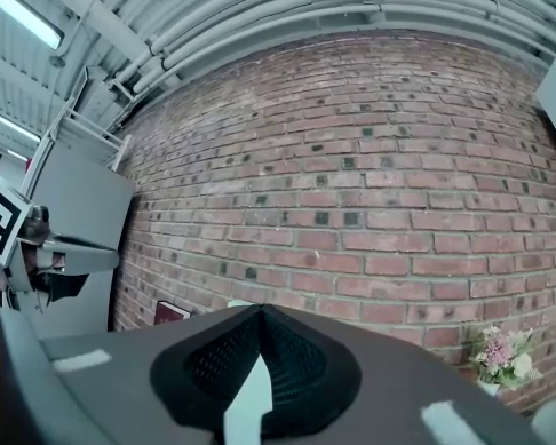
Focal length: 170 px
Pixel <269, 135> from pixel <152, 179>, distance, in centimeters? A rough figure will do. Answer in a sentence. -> The actual distance between pixel <269, 135> and pixel <152, 179> is close to 74 centimeters.
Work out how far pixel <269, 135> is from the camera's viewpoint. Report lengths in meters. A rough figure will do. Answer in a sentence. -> Pixel <269, 135> appears at a camera distance of 0.62 meters.
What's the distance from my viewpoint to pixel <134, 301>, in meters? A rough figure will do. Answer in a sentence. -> The z-distance from the camera to pixel <134, 301> is 0.65 meters.
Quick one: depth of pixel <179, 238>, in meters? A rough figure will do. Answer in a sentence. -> The camera is separated from pixel <179, 238> by 0.64 meters.
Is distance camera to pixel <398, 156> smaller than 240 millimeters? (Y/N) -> N.
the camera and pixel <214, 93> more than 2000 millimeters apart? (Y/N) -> N.
